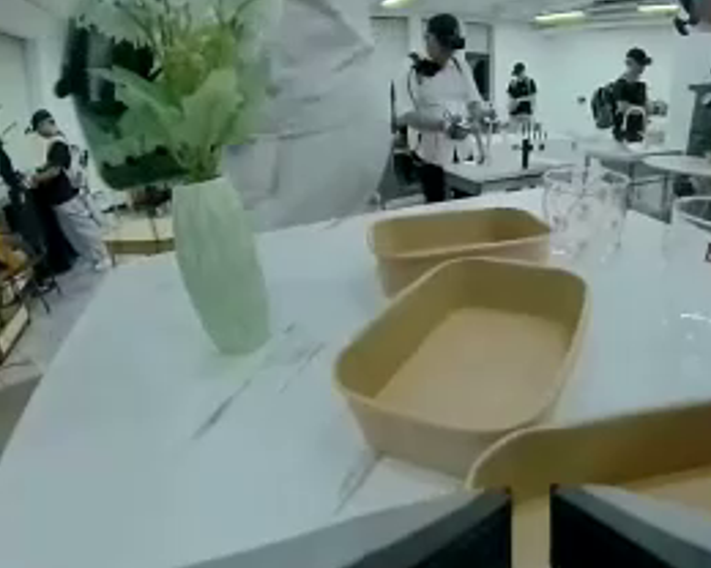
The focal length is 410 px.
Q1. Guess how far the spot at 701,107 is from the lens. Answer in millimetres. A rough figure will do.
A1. 1890mm.

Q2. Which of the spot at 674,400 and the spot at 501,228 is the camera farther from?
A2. The spot at 501,228.

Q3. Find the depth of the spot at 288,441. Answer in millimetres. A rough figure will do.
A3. 237mm.

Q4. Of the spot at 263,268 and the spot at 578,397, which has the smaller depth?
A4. The spot at 578,397.

